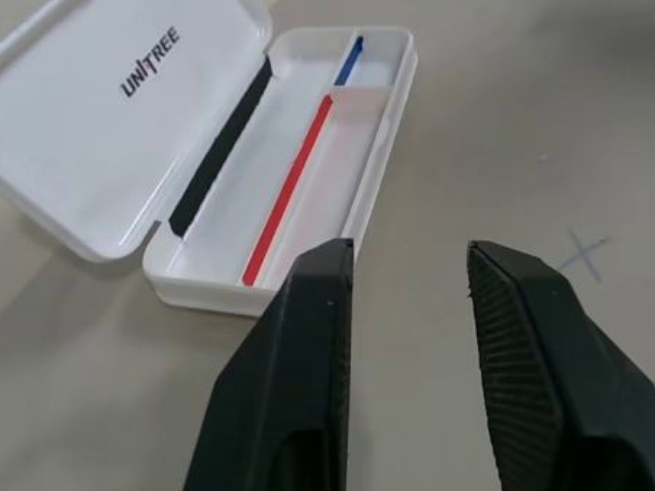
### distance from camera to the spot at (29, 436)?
Maybe 22.1cm.

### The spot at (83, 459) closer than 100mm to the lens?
No.

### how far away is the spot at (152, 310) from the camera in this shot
The spot at (152, 310) sits about 24.4cm away.

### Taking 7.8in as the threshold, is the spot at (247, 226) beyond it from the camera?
Yes.

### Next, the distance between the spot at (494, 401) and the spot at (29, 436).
20.0cm

